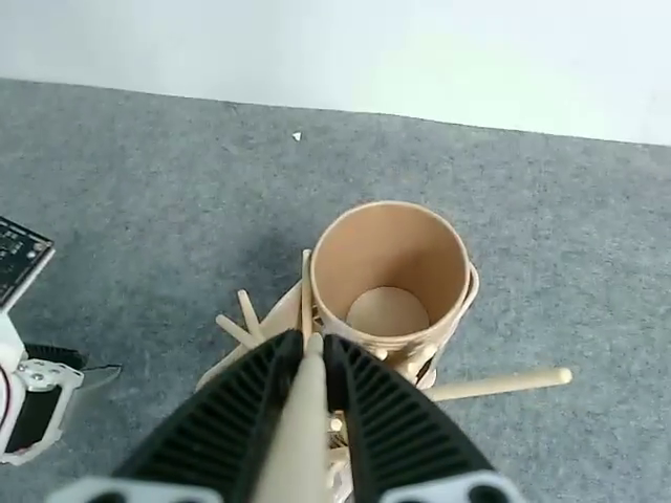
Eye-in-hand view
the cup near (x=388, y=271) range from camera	28.7 cm
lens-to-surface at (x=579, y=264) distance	42.6 cm
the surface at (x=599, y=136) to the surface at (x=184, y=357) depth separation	11.5 cm
